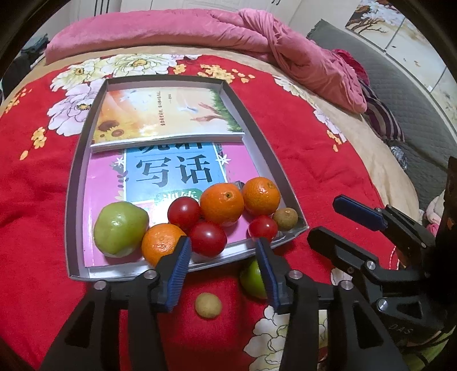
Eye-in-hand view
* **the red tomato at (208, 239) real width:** 0.031 meters
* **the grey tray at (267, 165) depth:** 0.223 meters
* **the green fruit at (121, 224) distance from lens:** 0.111 meters
